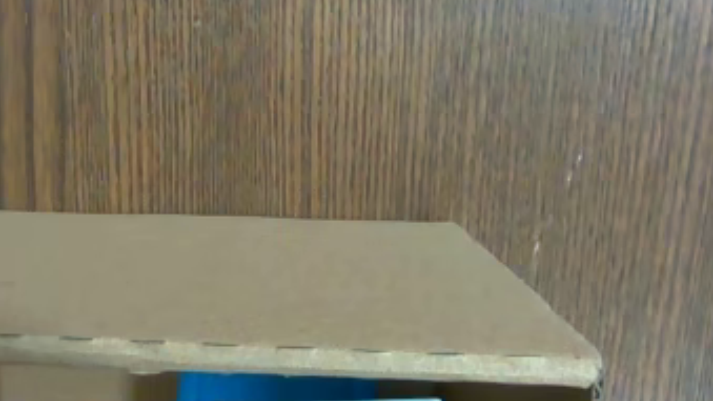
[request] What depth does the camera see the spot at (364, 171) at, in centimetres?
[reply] 18.9
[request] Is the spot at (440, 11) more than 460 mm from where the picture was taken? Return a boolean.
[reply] false
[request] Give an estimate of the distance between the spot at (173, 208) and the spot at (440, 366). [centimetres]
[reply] 11.4
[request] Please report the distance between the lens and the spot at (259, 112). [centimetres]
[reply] 18.5
